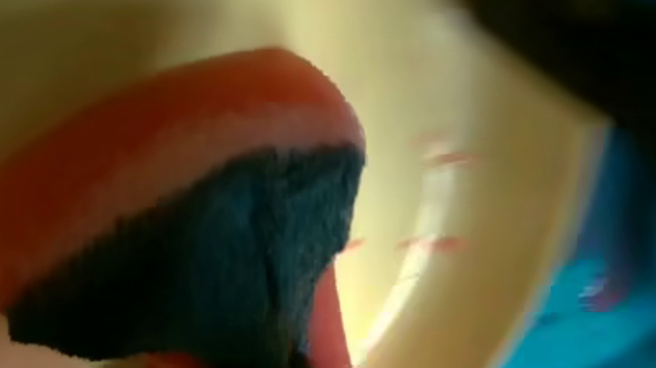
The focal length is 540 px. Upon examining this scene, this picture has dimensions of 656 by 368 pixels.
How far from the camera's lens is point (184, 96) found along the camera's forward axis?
0.073 meters

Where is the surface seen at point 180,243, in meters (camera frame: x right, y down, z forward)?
(-0.019, 0.008, 0.067)

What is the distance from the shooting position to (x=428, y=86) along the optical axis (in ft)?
0.329

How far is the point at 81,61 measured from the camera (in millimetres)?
71

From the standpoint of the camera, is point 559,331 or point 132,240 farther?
point 559,331

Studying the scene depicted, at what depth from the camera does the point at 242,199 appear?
6.9 cm

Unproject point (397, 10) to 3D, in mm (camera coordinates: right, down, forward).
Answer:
(11, -28, 90)

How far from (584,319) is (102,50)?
0.503 feet

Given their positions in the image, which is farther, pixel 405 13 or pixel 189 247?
pixel 405 13

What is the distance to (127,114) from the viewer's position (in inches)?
2.85

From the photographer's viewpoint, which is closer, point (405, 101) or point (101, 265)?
point (101, 265)

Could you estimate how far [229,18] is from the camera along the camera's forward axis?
7.9 cm

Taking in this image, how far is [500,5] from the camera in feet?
0.286

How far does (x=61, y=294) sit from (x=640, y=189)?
0.456 ft

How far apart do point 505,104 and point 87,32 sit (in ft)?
0.259

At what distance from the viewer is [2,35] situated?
0.065 m
